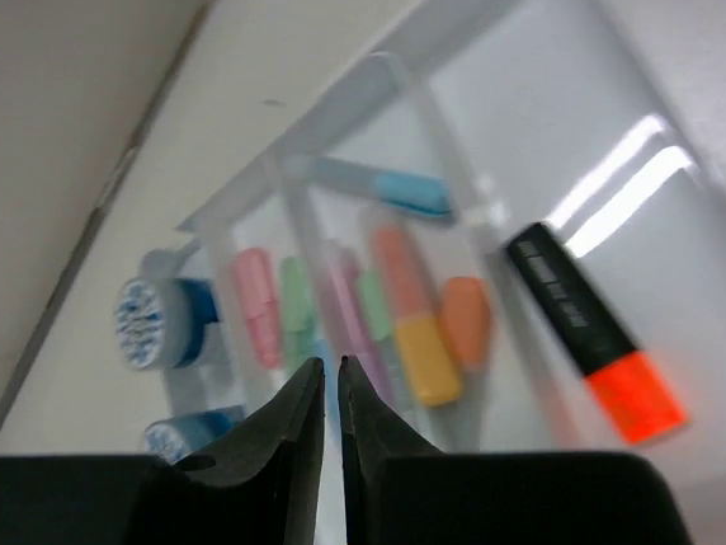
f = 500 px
### Scanning the photo from right to left, which object comes up first: the blue highlighter near 422,196 or the pink highlighter near 255,292?
A. the blue highlighter
B. the pink highlighter
A.

### To close the gap between the blue highlighter near 422,196 and the pink highlighter near 255,292 by moving only the blue highlighter near 422,196, which way should the arm slide it in the image, left or right?
A. right
B. left
B.

### If you slide a card upward over the picture from the bottom, which of the blue highlighter near 422,196 or the pink highlighter near 255,292 disappears sooner?
A. the pink highlighter
B. the blue highlighter
A.

